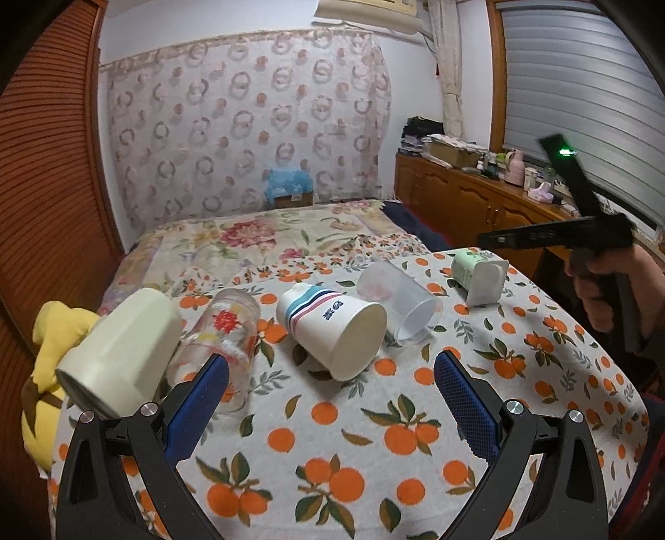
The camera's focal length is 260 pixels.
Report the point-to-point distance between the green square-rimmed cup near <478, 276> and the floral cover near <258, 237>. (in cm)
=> 99.0 cm
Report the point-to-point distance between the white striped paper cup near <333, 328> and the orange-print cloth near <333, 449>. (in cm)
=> 9.4 cm
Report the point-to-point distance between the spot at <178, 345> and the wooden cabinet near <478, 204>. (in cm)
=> 165.5 cm
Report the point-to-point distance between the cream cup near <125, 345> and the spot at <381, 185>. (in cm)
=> 231.4 cm
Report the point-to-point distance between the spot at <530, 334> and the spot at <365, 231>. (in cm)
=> 95.6 cm
